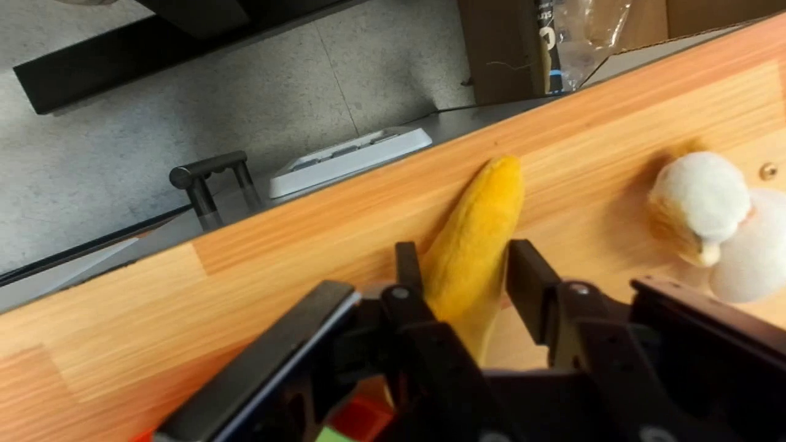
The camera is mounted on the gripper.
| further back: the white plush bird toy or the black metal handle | black metal handle |
